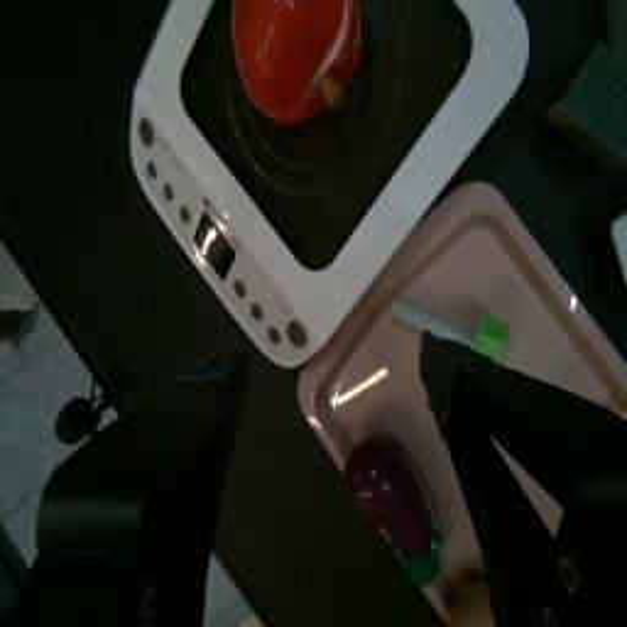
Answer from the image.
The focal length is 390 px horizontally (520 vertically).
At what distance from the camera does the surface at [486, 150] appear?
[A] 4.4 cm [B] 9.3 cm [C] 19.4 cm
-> [C]
